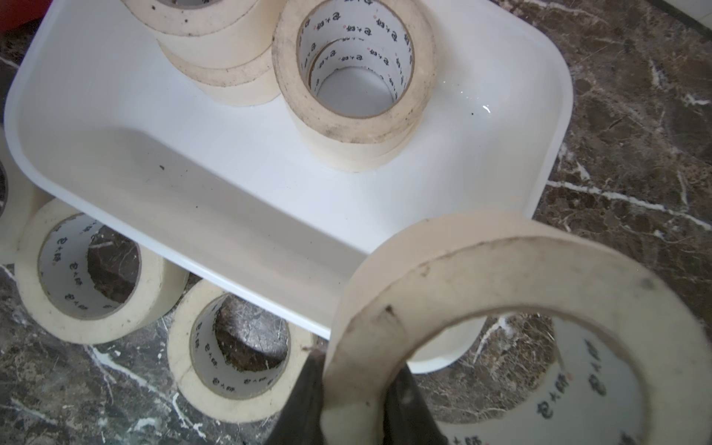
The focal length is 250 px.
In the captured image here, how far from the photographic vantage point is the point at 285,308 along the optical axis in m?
0.165

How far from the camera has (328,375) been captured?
74 mm

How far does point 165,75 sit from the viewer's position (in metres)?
0.237

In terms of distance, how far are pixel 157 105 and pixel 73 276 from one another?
0.529ft

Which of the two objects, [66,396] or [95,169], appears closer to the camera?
[95,169]

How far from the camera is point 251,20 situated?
169 mm

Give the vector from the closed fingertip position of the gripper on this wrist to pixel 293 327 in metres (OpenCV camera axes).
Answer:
(-0.050, 0.030, 0.107)

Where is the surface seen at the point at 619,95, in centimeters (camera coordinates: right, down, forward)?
(27.3, -12.0, 25.7)

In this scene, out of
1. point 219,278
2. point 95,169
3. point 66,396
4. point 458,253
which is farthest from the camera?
point 66,396

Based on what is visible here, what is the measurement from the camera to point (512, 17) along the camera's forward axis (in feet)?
0.585

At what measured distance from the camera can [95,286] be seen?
23.3cm

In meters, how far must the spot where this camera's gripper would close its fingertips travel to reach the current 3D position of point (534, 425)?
0.081

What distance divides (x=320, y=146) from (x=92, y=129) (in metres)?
0.194

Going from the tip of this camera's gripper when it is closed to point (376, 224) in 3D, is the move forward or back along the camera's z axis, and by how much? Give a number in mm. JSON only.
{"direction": "forward", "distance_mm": 145}

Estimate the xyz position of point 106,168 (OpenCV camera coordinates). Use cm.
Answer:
(-20.4, -4.0, 20.4)

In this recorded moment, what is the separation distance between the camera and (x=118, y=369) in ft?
0.763

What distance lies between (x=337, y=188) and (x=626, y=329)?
0.665ft

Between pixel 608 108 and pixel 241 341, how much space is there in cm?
42.7

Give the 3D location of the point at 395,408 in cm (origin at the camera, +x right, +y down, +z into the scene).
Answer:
(1.1, 4.8, 6.8)

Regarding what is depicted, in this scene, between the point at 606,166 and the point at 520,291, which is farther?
the point at 606,166

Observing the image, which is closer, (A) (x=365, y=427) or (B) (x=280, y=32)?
(A) (x=365, y=427)

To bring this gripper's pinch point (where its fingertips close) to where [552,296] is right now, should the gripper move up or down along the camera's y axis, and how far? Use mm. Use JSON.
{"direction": "up", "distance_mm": 32}

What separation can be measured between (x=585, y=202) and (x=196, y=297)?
1.222 ft

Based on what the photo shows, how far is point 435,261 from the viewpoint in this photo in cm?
6.5

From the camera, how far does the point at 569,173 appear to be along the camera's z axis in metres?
0.252

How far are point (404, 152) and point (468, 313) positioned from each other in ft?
0.640

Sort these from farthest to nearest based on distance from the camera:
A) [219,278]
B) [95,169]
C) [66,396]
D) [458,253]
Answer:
[66,396] → [95,169] → [219,278] → [458,253]
